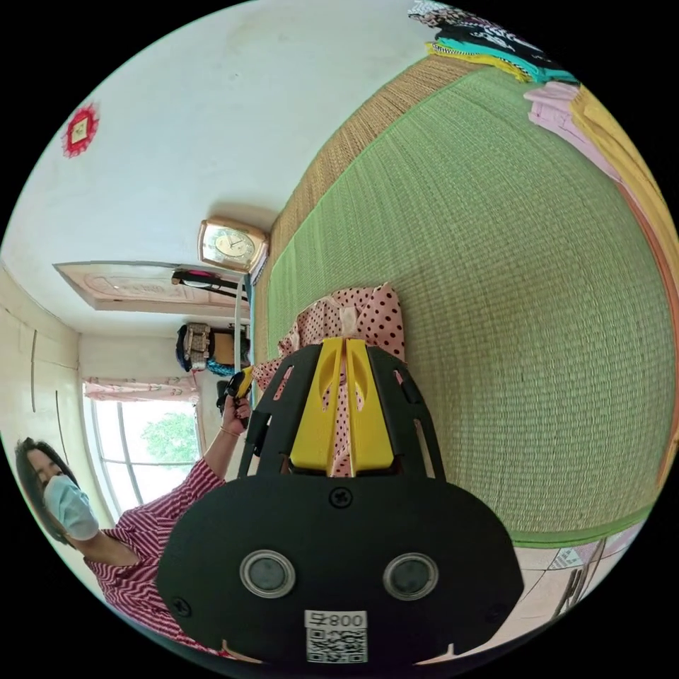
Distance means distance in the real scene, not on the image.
Between pixel <463, 436> and pixel <443, 430>, what's the distance?
=> 1.1 in
Is pixel <443, 430> at a shallower depth than pixel <288, 319>?
=> yes
what is distance between pixel <287, 319> and pixel <254, 332>
=> Somewhere around 20.6 in.
If you stretched a string from pixel <205, 250> straight to pixel <337, 287>, how long would it be?
=> Approximately 38.9 in.
Tell me whether pixel <287, 319> is closer to the camera than pixel <205, 250>.
=> yes
What distance separates pixel <254, 332> from the camera?
=> Looks like 43.2 in.
Quick one: depth of pixel <337, 287>?
=> Estimated at 17.4 in.
Depth estimate for pixel <463, 436>, please.
=> Approximately 7.8 in.
